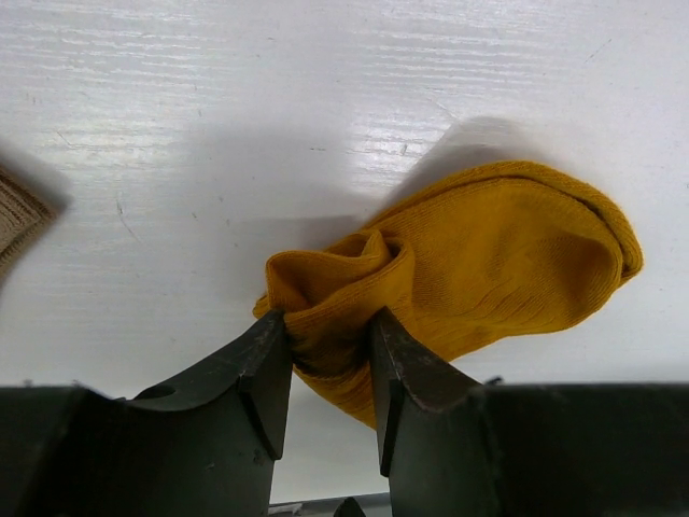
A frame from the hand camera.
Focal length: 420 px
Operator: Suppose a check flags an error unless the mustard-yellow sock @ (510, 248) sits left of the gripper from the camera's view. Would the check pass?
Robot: No
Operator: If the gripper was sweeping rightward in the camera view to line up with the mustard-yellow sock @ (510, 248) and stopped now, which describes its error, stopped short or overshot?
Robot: Stopped short
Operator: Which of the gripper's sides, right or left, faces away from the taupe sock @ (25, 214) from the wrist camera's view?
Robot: Right
